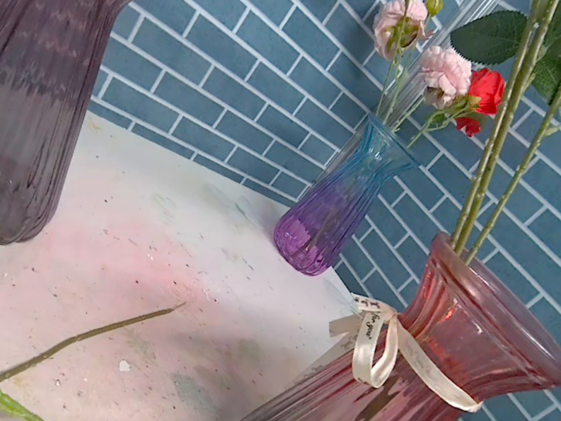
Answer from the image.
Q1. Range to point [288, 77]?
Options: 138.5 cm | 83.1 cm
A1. 83.1 cm

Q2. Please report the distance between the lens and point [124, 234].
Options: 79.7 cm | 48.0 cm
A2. 48.0 cm

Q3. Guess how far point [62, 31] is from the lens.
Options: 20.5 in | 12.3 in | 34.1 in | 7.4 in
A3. 12.3 in

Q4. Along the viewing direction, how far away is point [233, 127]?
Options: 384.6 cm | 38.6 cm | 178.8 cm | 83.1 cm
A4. 83.1 cm

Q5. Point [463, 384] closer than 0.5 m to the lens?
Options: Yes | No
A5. Yes

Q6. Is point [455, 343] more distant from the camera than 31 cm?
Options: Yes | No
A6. No

